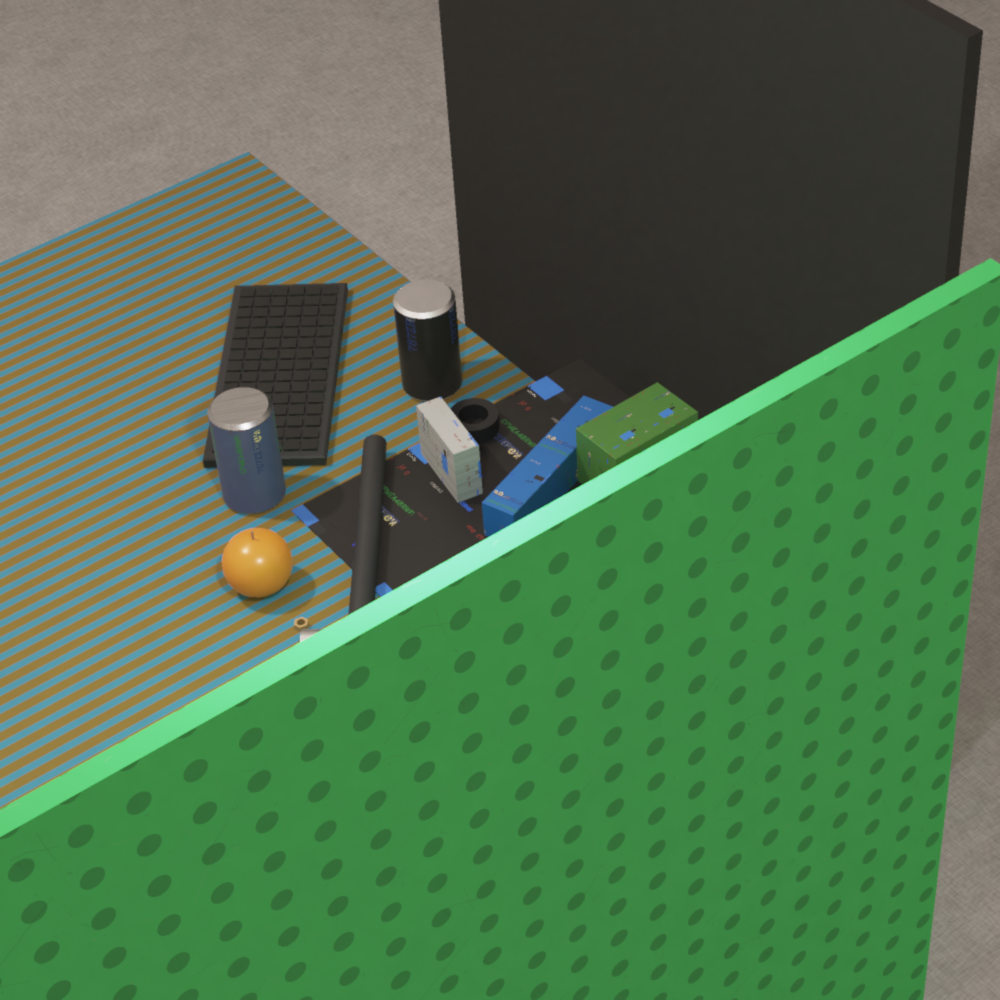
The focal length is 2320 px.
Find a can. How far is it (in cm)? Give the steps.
Pixel: (428, 339)
Edges: (422, 280), (434, 398)
Apparent size = sqrt((434 - 422)**2 + (398 - 280)**2) = 119 px
Physical size ~ 13.0 cm
Distance from the camera = focal length * physical size / apparent size = 2320 * 13.0 / 119 = 253.4 cm
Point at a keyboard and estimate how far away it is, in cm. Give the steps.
Pixel: (287, 361)
Edges: (221, 362), (336, 377)
Apparent size = sqrt((336 - 221)**2 + (377 - 362)**2) = 116 px
Physical size ~ 13.3 cm
Distance from the camera = focal length * physical size / apparent size = 2320 * 13.3 / 116 = 266.0 cm
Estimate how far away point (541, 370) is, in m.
3.192
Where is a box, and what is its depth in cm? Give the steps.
Pixel: (449, 449)
Edges: (417, 405), (481, 492)
Apparent size = sqrt((481 - 417)**2 + (492 - 405)**2) = 108 px
Physical size ~ 11.2 cm
Distance from the camera = focal length * physical size / apparent size = 2320 * 11.2 / 108 = 240.6 cm
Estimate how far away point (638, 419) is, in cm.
236.1
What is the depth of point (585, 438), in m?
2.350
